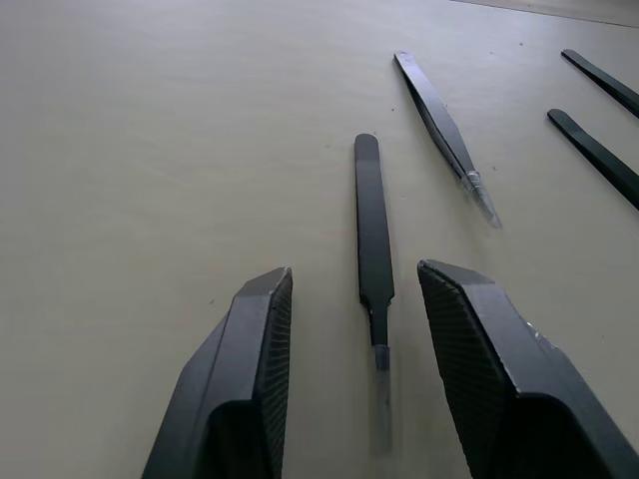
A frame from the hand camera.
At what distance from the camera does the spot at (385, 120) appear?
Roughly 156 millimetres
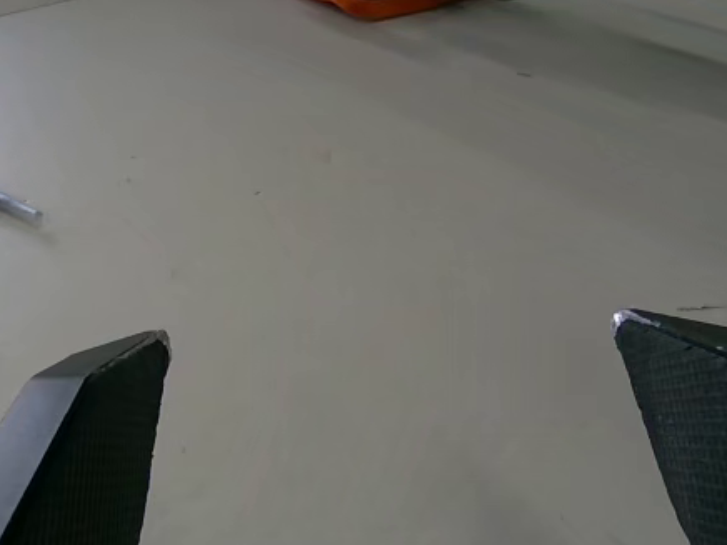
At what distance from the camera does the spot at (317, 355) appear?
Roughly 155 millimetres
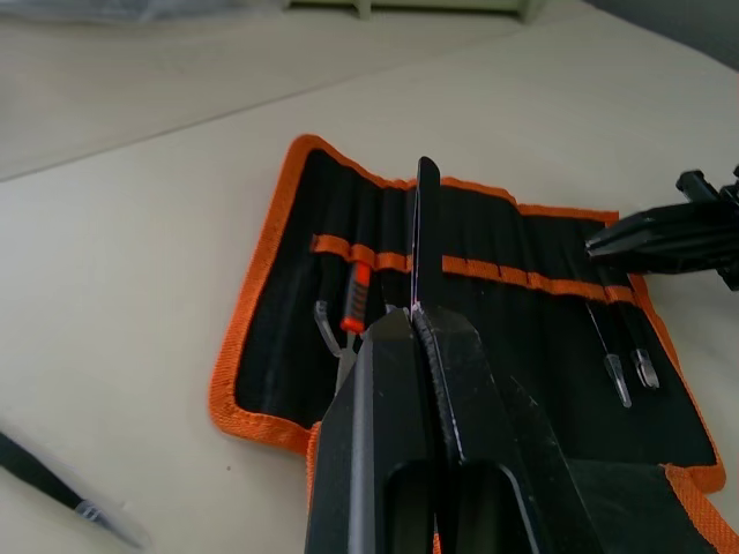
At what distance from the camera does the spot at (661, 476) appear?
Roughly 62 millimetres
